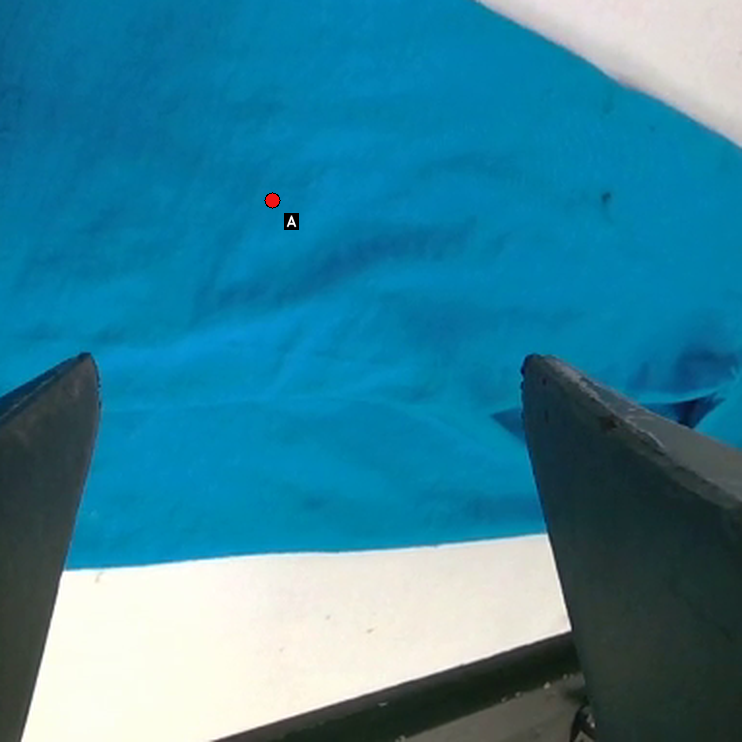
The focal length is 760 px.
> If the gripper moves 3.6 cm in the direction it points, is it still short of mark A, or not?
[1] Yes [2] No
[1]
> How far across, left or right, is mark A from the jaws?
1.0 cm left
